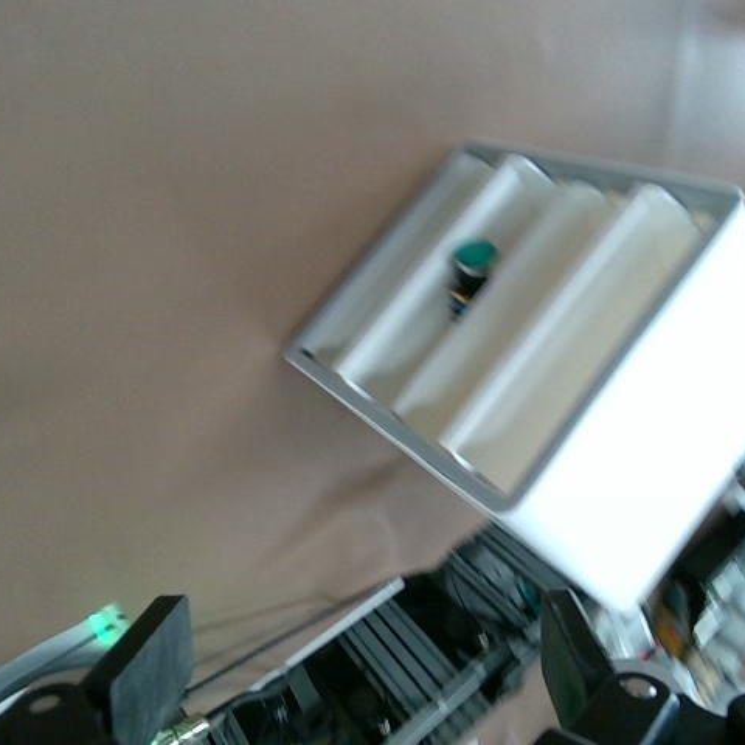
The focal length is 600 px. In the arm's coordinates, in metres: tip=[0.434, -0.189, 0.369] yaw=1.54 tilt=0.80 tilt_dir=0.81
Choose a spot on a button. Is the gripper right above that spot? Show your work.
Button: pixel (474, 266)
Where the gripper would land: (57, 240)
Gap right in the image ≈ 0.293 m
Gap up in the image ≈ -0.066 m
Image right, in the arm's axes = (cos(yaw), sin(yaw)) = (cos(1.54), sin(1.54)) = (0.031, 1.000)
Image up, in the arm's axes = (-sin(yaw), cos(yaw)) = (-1.000, 0.031)
Move = gap right × image right + gap up × image up = 0.293 × (0.031, 1.000) + (-0.066) × (-1.000, 0.031) = (0.075, 0.291) m
New position = tip + move = (0.434, -0.189) + (0.075, 0.291) = (0.509, 0.102) m
Distance to move = √(0.075² + 0.291²) = 0.301 m
Lined up (within 0.02 m)? 0.301 ≥ 0.02, so no
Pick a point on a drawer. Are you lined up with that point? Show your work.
Drawer: pixel (404, 286)
Where the gripper would land: (57, 240)
Gap right in the image ≈ 0.238 m
Gap up in the image ≈ -0.078 m
Image right, in the arm's axes = (cos(yaw), sin(yaw)) = (cos(1.54), sin(1.54)) = (0.031, 1.000)
Image up, in the arm's axes = (-sin(yaw), cos(yaw)) = (-1.000, 0.031)
Move = gap right × image right + gap up × image up = 0.238 × (0.031, 1.000) + (-0.078) × (-1.000, 0.031) = (0.085, 0.236) m
New position = tip + move = (0.434, -0.189) + (0.085, 0.236) = (0.519, 0.047) m
Distance to move = √(0.085² + 0.236²) = 0.251 m
Lined up (within 0.02 m)? 0.251 ≥ 0.02, so no
